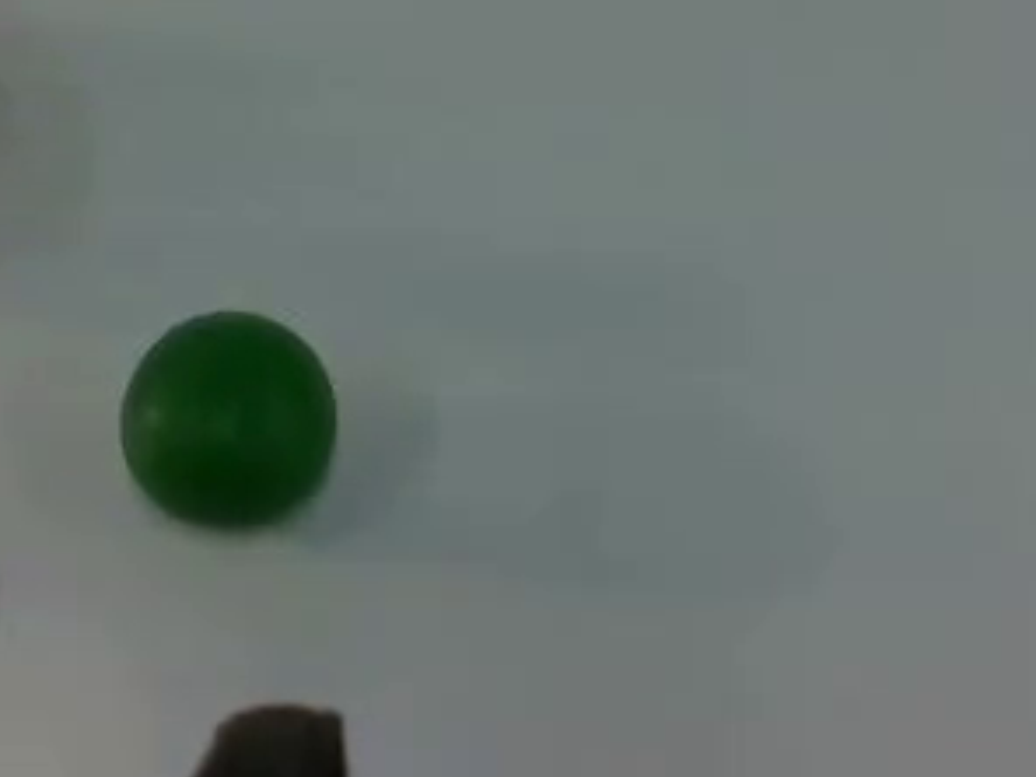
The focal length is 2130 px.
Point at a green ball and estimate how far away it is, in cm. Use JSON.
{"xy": [225, 407], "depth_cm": 41.5}
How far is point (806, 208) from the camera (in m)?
0.491
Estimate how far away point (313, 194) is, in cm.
48.8
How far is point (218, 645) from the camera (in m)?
0.423
